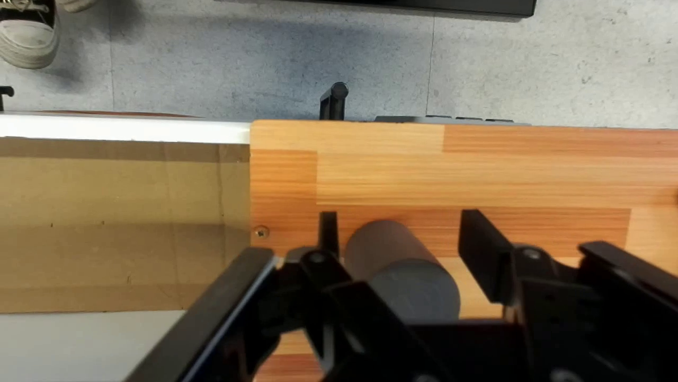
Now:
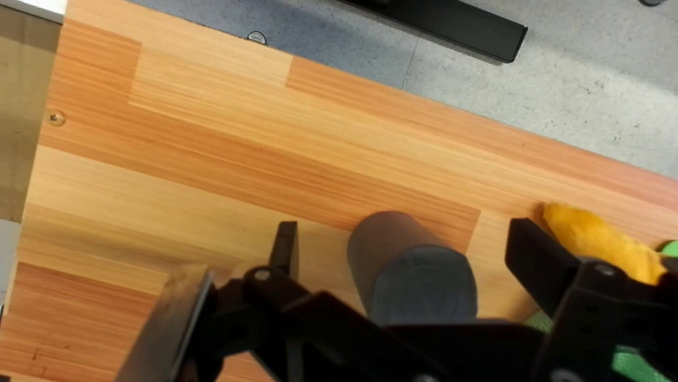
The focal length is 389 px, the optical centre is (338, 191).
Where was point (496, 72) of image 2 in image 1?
[517, 29]
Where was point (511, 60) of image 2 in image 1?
[531, 14]
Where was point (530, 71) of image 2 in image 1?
[550, 18]
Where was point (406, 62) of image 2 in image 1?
[427, 44]
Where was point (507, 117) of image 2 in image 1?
[538, 70]
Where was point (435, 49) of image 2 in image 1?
[453, 23]
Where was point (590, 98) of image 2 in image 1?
[616, 27]
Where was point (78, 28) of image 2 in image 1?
[263, 155]
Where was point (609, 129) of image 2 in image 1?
[642, 53]
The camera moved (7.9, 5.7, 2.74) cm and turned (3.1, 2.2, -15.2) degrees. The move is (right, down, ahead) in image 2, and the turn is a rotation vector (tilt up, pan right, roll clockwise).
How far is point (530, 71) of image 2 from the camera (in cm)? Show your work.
Match in image 1: (550, 18)
Lens distortion: small
Corrected for the turn = (550, 18) rotated by (-3.1, -2.2, 15.2) degrees = (561, 102)
Shift in x = 561 − 530 = 31 px
Pixels from centre = 561 − 338 = 223 px
Depth = (focal length × move right − pixels from centre × move ahead) ÷ shift = (389 × 7.9 − 223 × 2.74) ÷ 31 = (3073.1 − 611.02) ÷ 31 = 2462.08 ÷ 31 = 79.4 cm
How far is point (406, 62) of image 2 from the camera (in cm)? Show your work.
Match in image 1: (427, 44)
Lens distortion: small
Corrected for the turn = (427, 44) rotated by (-3.1, -2.2, 15.2) degrees = (442, 94)
Shift in x = 442 − 406 = 36 px
Pixels from centre = 442 − 338 = 104 px
Depth = (focal length × move right − pixels from centre × move ahead) ÷ shift = (389 × 7.9 − 104 × 2.74) ÷ 36 = (3073.1 − 284.96) ÷ 36 = 2788.14 ÷ 36 = 77.4 cm
